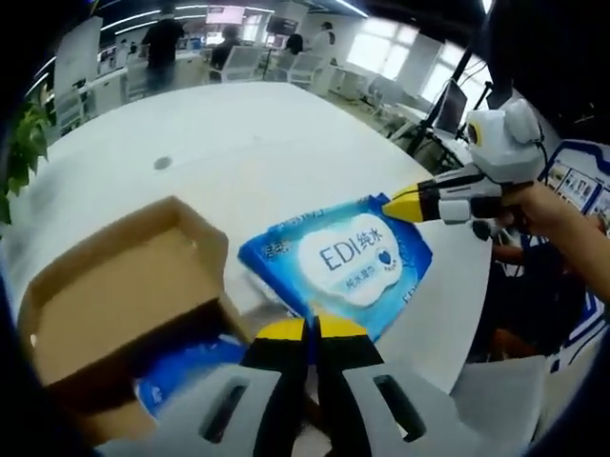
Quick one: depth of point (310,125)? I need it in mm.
529 mm.

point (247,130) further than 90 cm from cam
Nope.

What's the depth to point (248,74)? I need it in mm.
1930 mm.

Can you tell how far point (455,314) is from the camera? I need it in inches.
10 in.

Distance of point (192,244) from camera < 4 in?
Nope.

